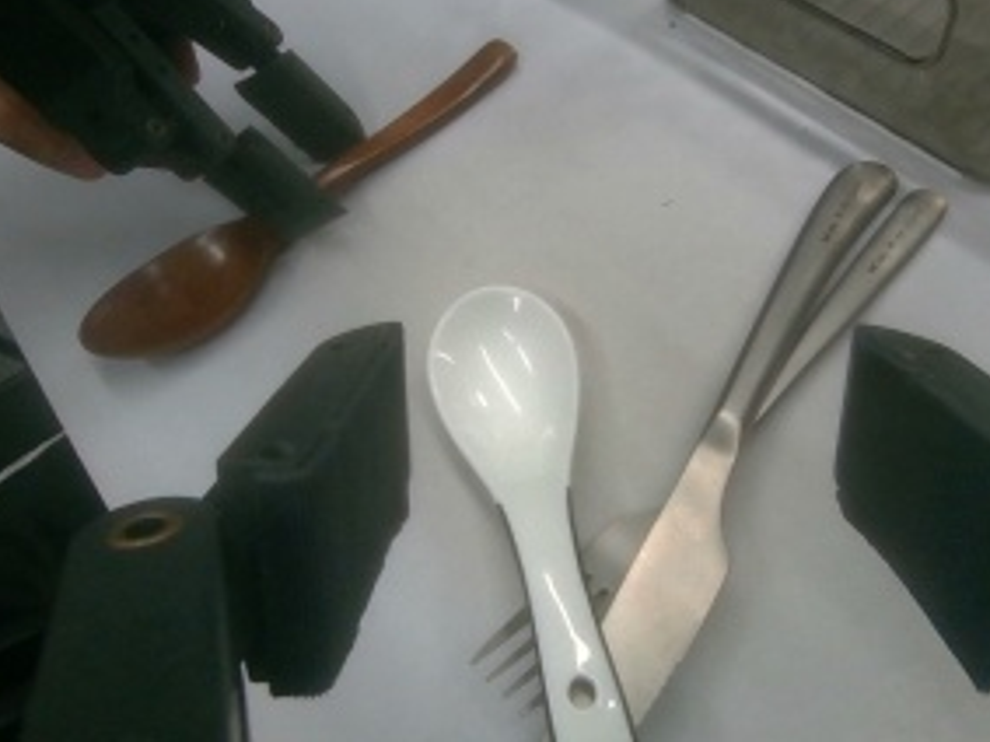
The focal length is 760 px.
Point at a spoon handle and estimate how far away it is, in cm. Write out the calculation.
Position in the image: (554, 589)
Endpoints: (532, 621), (590, 606)
Span in pixels = √((590 - 532)² + (621 - 606)²) = 60 px
Physical span ≈ 1.3 cm
Depth = focal length × physical span / span in pixels = 760 × 1.3 / 60 = 16.5 cm
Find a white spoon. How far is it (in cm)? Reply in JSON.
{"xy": [501, 355], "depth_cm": 22.1}
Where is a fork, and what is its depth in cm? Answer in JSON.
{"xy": [904, 232], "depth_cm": 22.9}
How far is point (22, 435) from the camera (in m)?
0.363
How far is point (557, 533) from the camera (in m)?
0.182
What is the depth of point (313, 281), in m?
0.260
